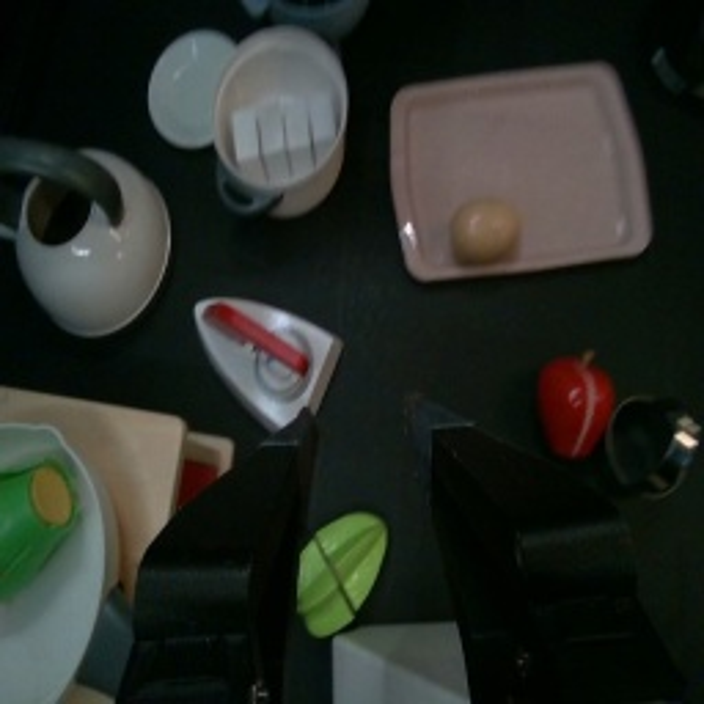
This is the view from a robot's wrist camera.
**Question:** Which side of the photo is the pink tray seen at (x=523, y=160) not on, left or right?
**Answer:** Left

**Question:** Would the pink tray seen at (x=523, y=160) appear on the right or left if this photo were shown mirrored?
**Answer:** Left

